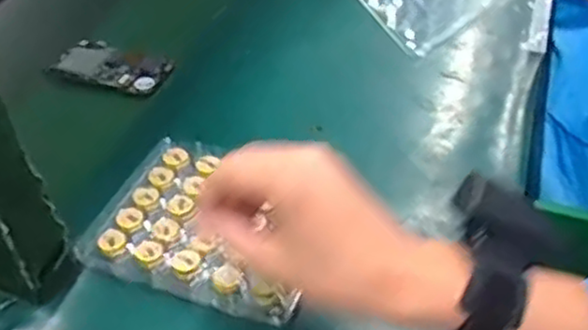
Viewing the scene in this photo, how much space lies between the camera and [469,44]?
0.747m

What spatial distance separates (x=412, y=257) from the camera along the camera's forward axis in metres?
0.408

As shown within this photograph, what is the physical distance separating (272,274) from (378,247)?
68 mm

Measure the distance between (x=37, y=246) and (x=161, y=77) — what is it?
29.7 cm

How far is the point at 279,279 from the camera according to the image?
428 millimetres

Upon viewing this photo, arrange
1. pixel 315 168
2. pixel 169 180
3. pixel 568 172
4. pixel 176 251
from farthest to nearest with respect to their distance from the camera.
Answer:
pixel 568 172, pixel 169 180, pixel 176 251, pixel 315 168

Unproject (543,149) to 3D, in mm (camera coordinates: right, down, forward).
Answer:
(310, -20, 883)

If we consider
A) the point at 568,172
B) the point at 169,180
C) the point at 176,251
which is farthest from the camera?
the point at 568,172

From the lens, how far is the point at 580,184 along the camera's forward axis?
0.851 meters

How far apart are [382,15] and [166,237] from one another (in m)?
0.261

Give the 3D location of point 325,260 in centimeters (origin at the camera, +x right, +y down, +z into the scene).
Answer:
(1.8, 5.5, 41.0)

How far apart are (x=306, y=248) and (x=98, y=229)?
22.3 cm

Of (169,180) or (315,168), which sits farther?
(169,180)

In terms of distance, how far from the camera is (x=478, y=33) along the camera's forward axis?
762 millimetres

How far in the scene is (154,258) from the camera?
53.7 centimetres

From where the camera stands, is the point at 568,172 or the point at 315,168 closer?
the point at 315,168

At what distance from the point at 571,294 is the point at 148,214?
1.057 ft

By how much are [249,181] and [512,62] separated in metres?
0.442

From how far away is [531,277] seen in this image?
41.6 cm

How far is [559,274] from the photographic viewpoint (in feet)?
1.389

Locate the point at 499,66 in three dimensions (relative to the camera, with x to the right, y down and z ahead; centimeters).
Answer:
(21.8, -10.4, 75.3)

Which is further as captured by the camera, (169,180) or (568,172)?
(568,172)

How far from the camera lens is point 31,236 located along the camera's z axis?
48.7cm
